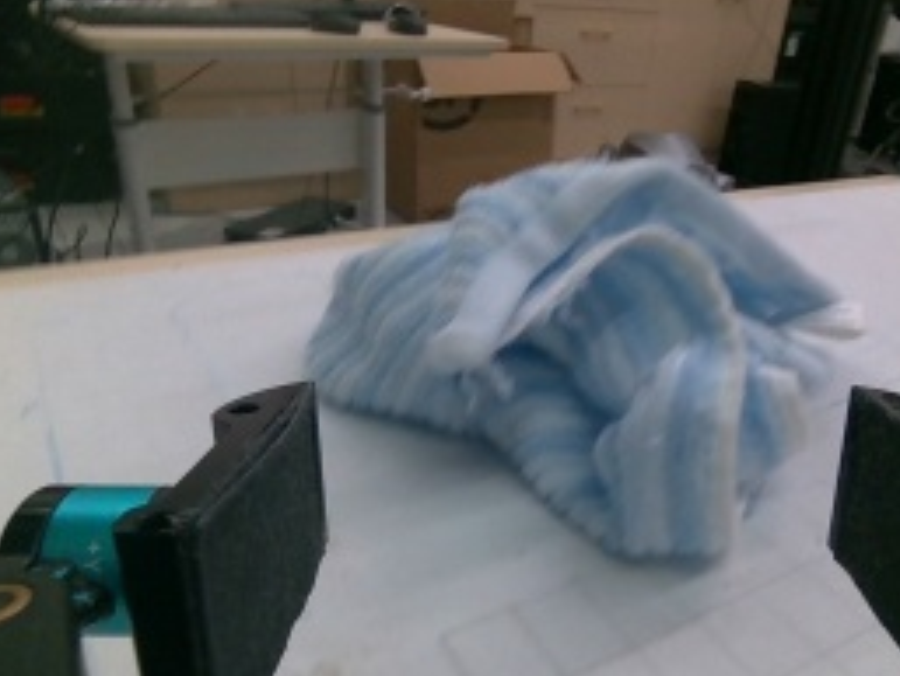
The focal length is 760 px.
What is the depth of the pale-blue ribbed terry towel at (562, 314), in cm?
23.1
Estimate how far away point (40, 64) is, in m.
2.07
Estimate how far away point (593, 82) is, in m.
2.58
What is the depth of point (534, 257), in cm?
19.9
